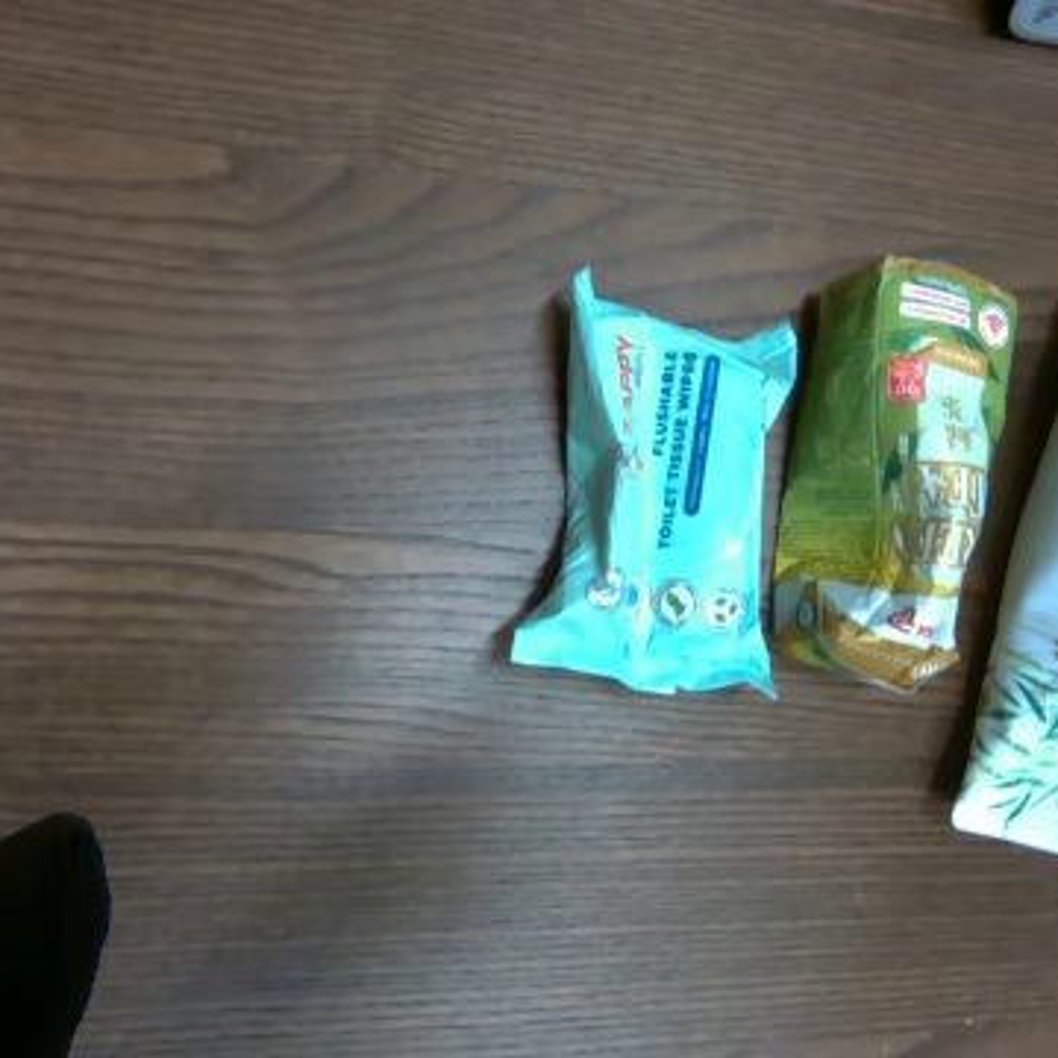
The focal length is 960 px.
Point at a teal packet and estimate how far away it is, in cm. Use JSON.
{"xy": [648, 618], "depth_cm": 28.3}
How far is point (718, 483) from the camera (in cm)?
29.0
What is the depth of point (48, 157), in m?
0.288
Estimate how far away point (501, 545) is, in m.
0.306
